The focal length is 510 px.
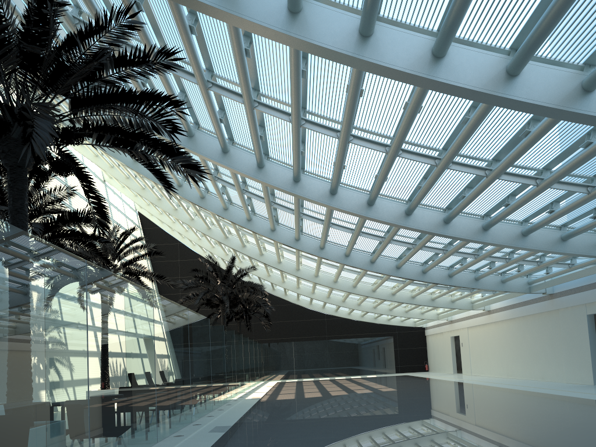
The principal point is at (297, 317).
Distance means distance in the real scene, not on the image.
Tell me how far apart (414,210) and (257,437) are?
6.60 metres

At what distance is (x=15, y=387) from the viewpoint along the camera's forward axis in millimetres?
4497

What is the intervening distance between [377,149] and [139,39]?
5.00 meters

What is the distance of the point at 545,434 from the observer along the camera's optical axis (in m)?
7.78

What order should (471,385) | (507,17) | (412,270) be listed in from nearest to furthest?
(507,17)
(412,270)
(471,385)

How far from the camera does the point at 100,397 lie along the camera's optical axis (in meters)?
6.41

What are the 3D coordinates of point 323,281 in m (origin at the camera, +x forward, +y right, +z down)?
(24.56, 1.23, -1.77)

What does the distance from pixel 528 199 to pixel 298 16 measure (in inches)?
236

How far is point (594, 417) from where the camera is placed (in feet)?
30.5

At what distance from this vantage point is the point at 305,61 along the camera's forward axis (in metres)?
7.99

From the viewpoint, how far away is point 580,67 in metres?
6.47

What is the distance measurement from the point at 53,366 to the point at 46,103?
3.18m

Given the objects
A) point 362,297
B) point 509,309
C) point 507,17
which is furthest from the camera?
point 362,297

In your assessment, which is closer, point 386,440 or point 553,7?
point 553,7

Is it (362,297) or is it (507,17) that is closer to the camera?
(507,17)

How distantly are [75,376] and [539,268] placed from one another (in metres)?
14.2

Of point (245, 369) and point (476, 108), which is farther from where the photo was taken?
point (245, 369)

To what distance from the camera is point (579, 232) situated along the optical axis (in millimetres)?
11620

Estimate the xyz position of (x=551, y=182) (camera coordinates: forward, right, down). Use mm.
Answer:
(9095, 4543, -2428)

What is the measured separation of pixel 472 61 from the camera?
637 cm

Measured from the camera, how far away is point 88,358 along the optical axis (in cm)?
609

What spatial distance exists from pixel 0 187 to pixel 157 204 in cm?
1319

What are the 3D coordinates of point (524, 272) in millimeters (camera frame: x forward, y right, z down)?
(16522, 7381, -1473)
